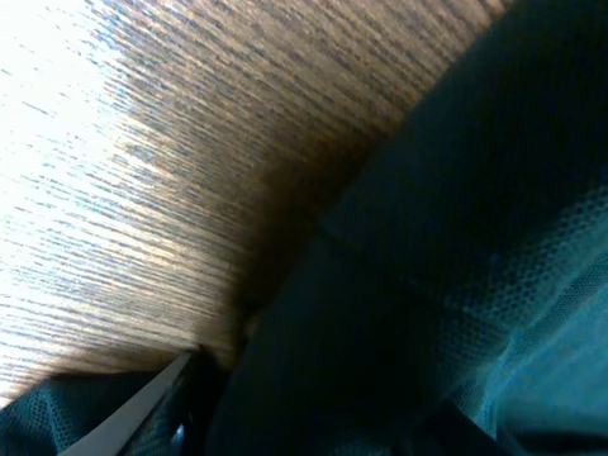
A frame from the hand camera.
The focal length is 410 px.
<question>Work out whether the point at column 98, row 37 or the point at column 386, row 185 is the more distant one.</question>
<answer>the point at column 386, row 185</answer>
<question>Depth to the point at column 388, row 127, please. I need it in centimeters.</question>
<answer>8.0 cm</answer>
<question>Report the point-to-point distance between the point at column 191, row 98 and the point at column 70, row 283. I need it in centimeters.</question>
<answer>4.4 cm</answer>
